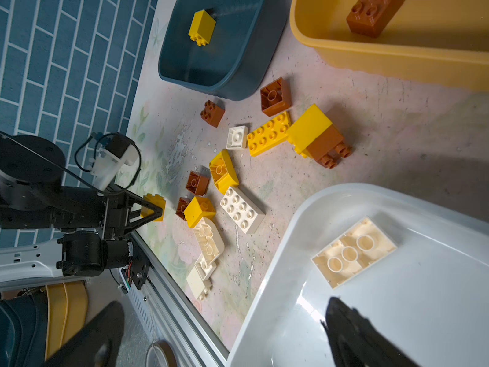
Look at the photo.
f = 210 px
the small yellow plastic brick at (x=156, y=199) distance (gripper tips): 30.0 cm
offset from gripper axis to the dark blue plastic tub at (x=207, y=72): 2.1 cm to the left, then 10.2 cm up
the brown lego at (x=276, y=93) horizontal side vs hand: Right
